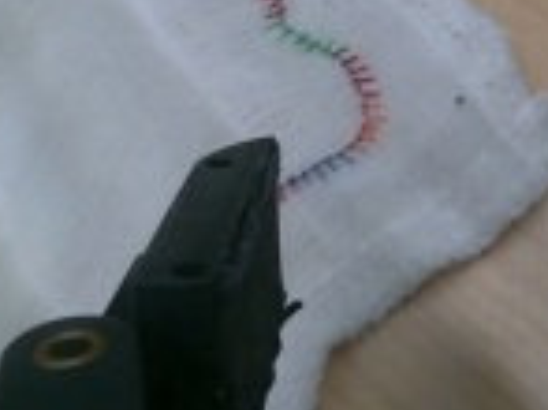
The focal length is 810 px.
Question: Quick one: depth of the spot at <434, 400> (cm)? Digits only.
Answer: 12.9

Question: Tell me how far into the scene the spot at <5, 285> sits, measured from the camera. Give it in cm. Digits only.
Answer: 14.3

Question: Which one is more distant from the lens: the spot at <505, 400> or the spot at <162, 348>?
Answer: spot at <505, 400>

